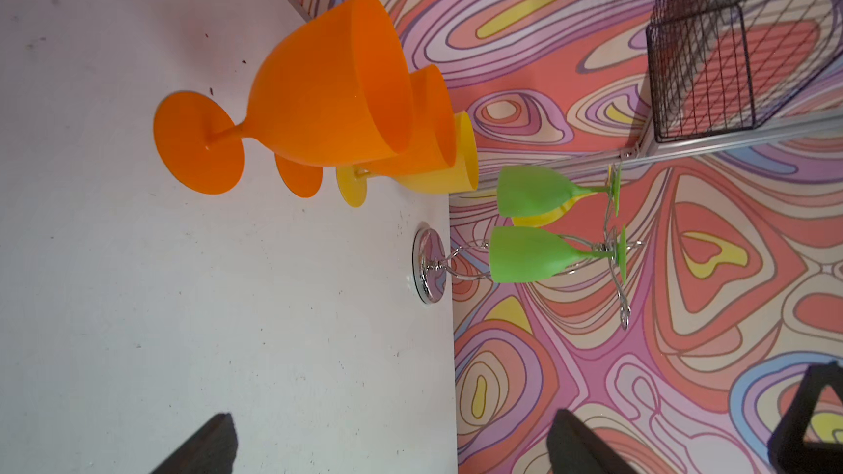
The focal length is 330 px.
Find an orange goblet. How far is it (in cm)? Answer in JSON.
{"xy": [330, 108], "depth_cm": 17.2}
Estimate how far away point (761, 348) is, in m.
0.610
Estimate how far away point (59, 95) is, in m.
0.190
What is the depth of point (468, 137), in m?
0.412
